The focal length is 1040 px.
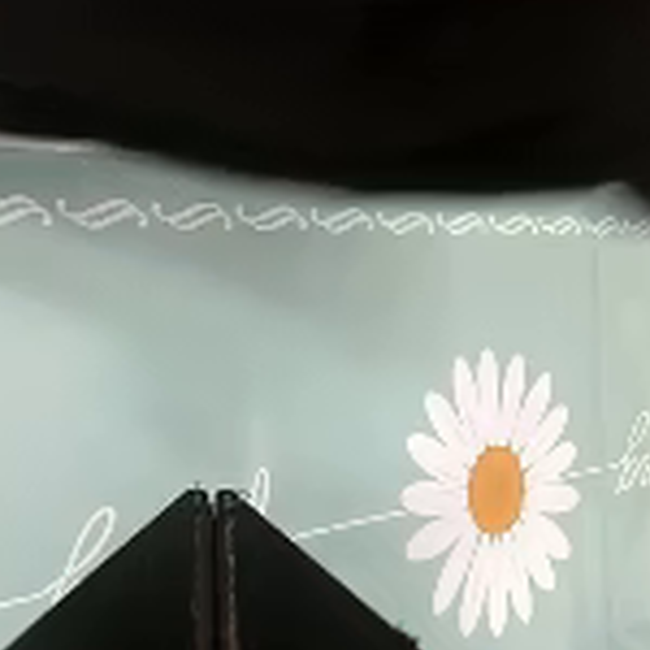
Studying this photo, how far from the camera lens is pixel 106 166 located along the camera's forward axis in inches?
12.71

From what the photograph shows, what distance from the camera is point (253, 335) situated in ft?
1.19

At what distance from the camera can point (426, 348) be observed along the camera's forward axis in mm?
423

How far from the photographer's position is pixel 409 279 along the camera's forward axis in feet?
1.37

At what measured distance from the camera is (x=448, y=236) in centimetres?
43.4

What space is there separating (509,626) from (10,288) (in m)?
0.27

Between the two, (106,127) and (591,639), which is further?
(591,639)

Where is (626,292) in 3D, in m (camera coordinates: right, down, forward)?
(0.146, -0.016, 0.524)

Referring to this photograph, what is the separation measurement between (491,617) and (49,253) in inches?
9.95

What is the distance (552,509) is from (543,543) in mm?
16

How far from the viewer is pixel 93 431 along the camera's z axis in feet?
1.04

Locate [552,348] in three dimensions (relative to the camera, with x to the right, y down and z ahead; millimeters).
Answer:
(102, 11, 481)

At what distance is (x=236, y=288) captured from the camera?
14.05 inches

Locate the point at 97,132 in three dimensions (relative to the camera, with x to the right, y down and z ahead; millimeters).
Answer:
(-70, -60, 320)

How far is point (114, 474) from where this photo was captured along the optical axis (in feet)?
1.05

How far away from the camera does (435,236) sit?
429 millimetres

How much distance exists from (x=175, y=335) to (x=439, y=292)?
133 millimetres

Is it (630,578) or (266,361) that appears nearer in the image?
(266,361)

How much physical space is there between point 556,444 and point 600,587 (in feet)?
0.25

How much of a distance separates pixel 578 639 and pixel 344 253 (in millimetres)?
226
